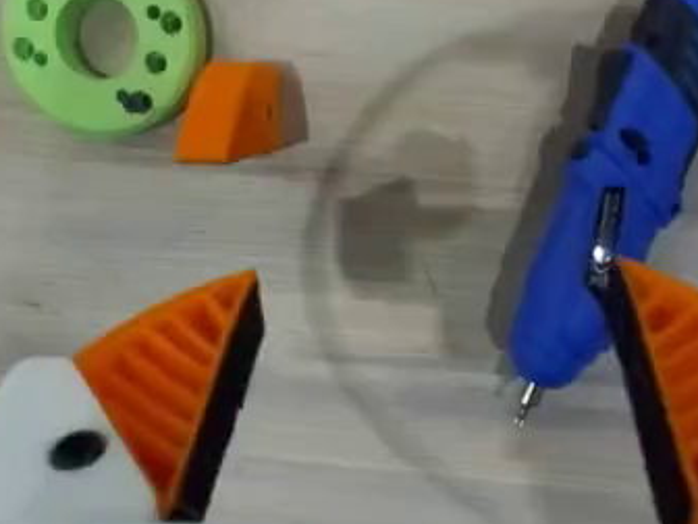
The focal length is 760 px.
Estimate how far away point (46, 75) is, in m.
0.348
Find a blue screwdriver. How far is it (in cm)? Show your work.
Position in the image: (661, 84)
Endpoints: (568, 162), (680, 205)
Size in the image = √((680 − 568)² + (205 − 162)²) = 120 px
True size ≈ 5.3 cm
Depth = focal length × true size / size in the image = 760 × 5.3 / 120 = 33.6 cm
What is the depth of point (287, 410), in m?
0.393
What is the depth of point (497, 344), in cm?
38.2
